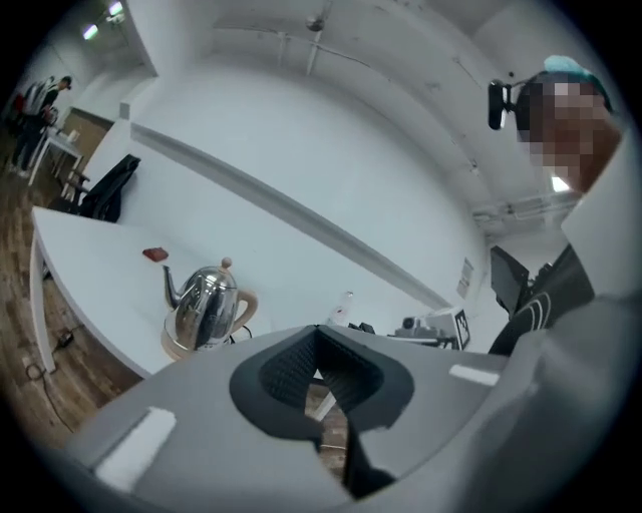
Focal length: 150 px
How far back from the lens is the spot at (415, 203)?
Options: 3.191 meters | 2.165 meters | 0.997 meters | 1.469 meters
1.469 meters
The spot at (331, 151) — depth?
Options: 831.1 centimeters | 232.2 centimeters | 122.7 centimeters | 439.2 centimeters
122.7 centimeters
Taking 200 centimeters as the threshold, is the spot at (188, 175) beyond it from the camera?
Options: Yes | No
No
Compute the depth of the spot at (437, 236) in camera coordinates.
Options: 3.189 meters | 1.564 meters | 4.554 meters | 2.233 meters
1.564 meters
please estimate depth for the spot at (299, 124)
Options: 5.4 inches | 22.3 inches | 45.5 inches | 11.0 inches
45.5 inches
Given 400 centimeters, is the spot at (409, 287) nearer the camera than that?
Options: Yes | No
Yes
